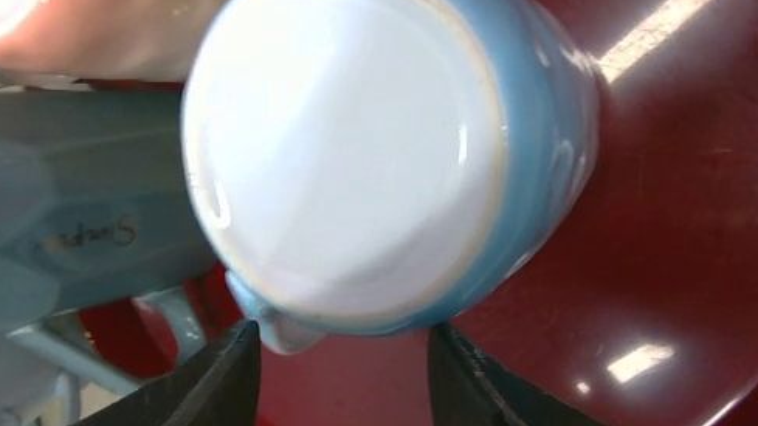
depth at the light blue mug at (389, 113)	9.5 cm
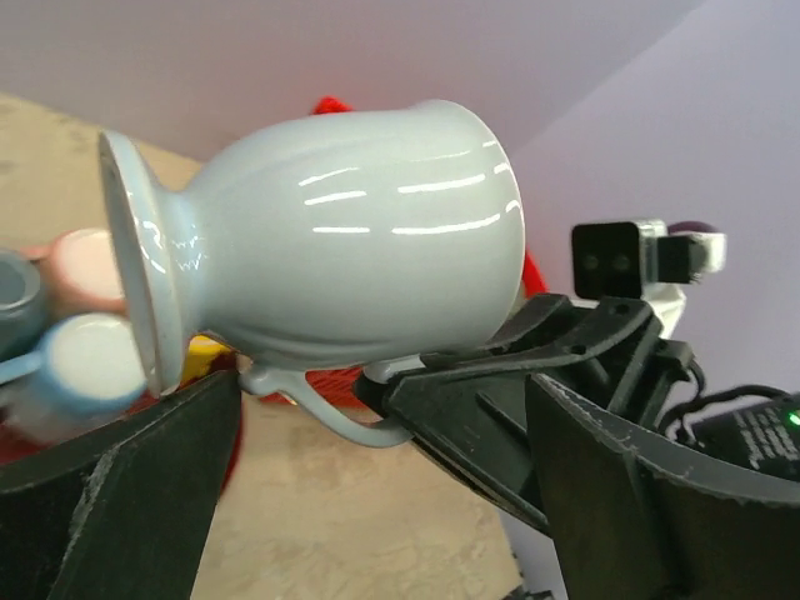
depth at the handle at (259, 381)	13.9 cm
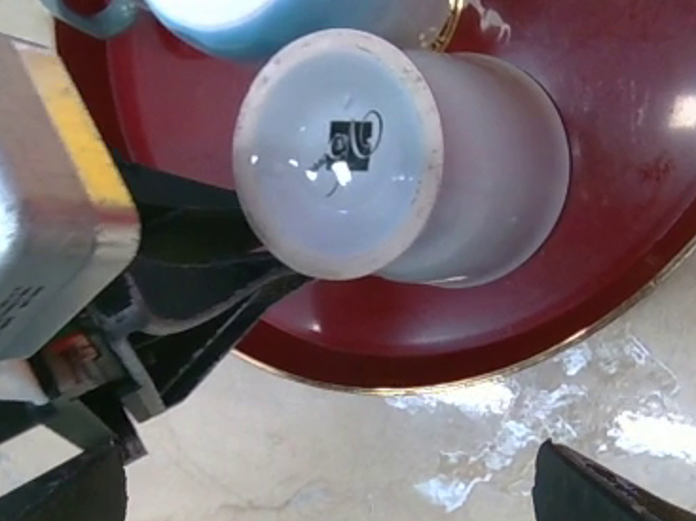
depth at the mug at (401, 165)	19.2 cm
